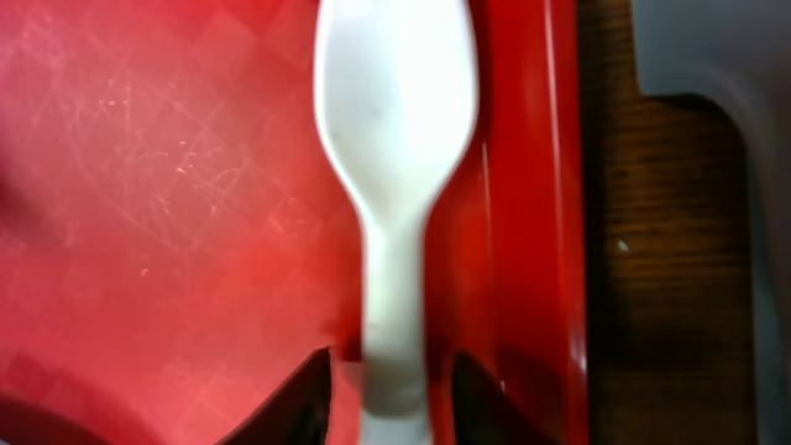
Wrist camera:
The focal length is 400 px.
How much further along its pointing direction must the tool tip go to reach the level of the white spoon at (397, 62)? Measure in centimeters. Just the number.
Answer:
1.3
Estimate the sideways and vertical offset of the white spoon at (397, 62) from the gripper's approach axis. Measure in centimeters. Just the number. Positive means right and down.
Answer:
[0.1, -6.7]
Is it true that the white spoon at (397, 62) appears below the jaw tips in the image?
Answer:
no
